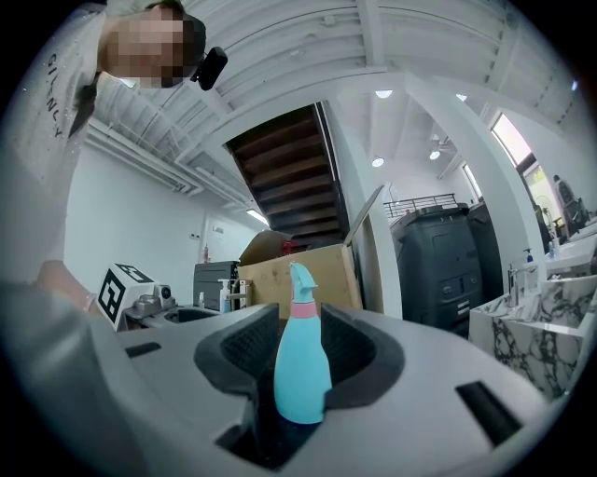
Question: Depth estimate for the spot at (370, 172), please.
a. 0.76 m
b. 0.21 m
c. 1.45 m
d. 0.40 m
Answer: a

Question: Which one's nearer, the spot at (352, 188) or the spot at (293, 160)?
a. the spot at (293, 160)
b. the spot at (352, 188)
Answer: b

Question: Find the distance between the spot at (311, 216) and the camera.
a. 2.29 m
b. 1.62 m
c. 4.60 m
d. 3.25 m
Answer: a

